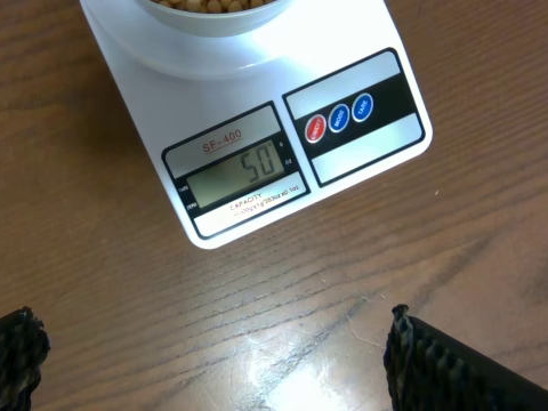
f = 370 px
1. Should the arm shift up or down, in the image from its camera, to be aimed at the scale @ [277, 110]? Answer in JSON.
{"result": "up"}
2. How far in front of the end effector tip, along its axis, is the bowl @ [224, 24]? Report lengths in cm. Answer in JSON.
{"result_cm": 9.7}
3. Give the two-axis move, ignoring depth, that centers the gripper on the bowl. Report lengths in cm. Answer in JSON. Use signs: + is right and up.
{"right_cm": 0.3, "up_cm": 7.2}
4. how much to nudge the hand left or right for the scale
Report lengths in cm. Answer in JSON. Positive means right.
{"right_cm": 3.3}
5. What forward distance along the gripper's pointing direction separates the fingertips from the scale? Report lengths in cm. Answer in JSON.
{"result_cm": 13.4}
